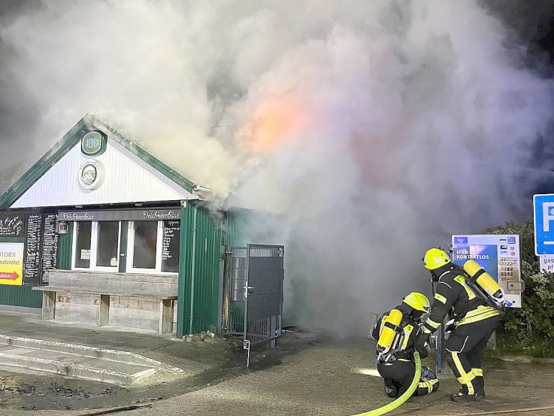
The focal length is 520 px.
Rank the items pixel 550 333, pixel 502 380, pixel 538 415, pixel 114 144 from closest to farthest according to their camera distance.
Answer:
1. pixel 538 415
2. pixel 502 380
3. pixel 550 333
4. pixel 114 144

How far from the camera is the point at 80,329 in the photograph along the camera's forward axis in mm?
11011

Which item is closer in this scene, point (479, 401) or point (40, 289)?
point (479, 401)

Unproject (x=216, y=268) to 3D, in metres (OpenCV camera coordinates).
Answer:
(-1.26, 1.25, 10.84)

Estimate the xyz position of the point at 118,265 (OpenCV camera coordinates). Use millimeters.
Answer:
(-3627, 1304, 11766)

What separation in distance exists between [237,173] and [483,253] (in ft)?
16.2

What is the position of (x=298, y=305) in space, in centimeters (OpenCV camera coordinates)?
(53, 248, 1337)

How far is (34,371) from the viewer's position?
27.1 ft

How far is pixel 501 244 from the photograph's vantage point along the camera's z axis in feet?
30.1

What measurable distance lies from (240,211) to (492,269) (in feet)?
16.8

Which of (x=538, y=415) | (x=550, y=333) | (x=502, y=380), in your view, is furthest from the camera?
(x=550, y=333)

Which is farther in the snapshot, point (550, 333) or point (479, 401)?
point (550, 333)

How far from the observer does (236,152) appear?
11.5 m

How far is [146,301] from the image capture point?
435 inches

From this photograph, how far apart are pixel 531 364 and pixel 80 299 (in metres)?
9.32

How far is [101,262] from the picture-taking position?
1216 cm

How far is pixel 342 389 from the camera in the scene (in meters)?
7.23

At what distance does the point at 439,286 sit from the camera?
263 inches

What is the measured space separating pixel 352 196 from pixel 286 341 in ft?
12.3

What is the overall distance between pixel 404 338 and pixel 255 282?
366 cm

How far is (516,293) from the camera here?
9059 millimetres

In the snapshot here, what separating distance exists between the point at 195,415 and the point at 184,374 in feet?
7.26

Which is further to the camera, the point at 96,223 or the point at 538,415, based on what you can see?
the point at 96,223
